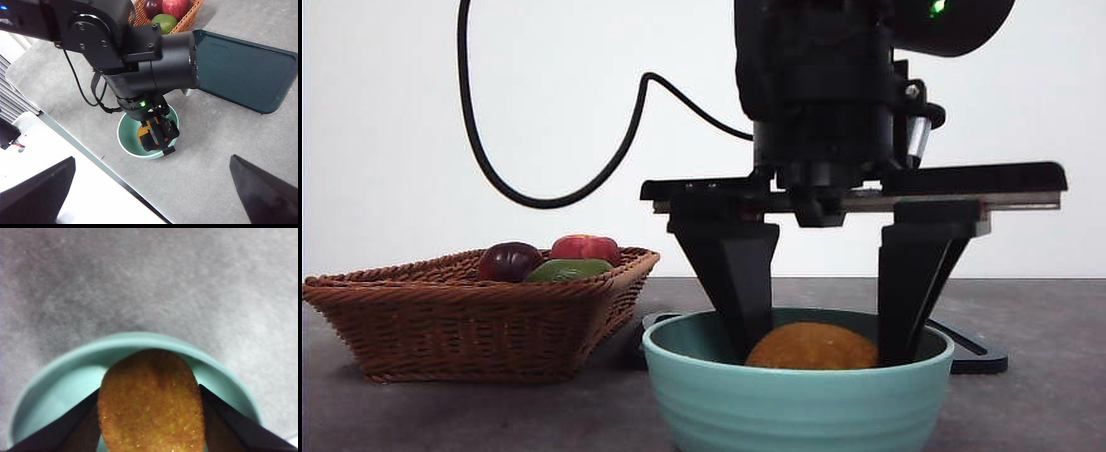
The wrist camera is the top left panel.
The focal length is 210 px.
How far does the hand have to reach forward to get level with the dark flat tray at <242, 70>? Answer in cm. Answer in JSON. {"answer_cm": 35.7}
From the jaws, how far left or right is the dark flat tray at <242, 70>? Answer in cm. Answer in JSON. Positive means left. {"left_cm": -19.5}
